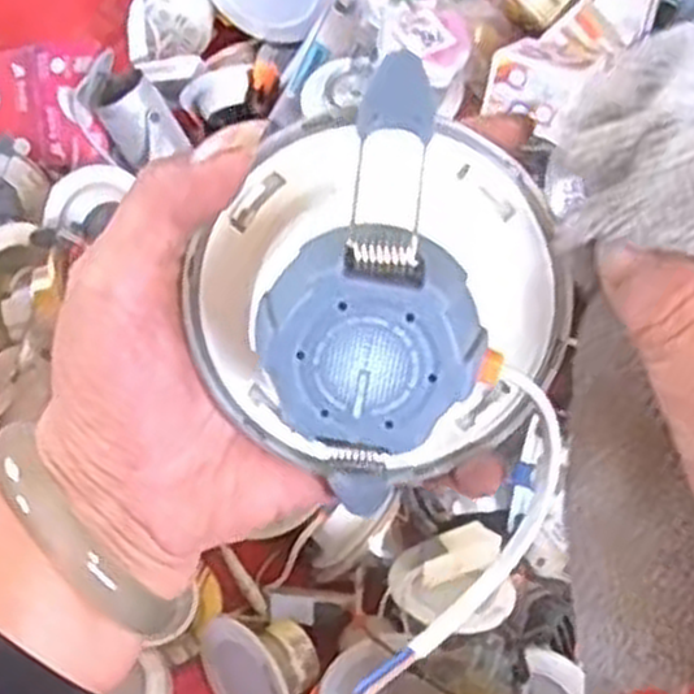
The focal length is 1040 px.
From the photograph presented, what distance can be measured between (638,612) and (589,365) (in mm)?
68

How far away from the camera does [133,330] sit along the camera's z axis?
0.265m

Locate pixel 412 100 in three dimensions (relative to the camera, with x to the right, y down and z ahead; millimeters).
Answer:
(15, -55, 248)

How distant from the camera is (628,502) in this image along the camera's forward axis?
267 millimetres

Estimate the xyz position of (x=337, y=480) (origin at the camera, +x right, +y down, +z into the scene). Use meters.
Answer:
(-0.003, 0.036, 0.279)

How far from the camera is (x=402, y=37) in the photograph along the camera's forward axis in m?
0.832

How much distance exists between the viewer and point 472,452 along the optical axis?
0.284 metres

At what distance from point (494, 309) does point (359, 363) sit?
0.057 metres

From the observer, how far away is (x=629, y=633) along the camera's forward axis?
27.7 centimetres

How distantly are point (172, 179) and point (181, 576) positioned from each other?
120 mm

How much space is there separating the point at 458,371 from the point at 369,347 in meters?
0.020

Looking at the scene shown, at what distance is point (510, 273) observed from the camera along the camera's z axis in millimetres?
270

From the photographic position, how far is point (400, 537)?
79.2 centimetres

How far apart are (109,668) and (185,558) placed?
0.038m

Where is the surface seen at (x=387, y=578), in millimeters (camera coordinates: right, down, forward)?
(30, 172, 753)

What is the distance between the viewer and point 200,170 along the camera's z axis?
25.1 centimetres

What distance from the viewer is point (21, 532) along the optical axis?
28.3 centimetres

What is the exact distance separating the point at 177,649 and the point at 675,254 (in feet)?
2.087
